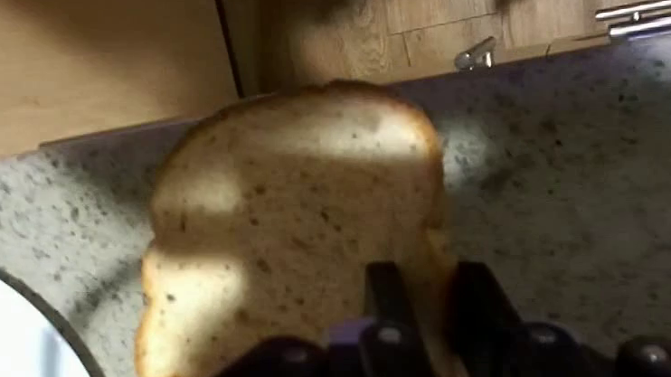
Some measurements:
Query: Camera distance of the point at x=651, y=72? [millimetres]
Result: 248
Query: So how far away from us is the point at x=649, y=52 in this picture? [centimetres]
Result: 25.0
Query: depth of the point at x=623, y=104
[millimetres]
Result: 253
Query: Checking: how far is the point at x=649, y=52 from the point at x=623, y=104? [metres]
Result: 0.020
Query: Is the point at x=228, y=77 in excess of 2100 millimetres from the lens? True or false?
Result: false
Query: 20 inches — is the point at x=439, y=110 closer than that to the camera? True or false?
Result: true
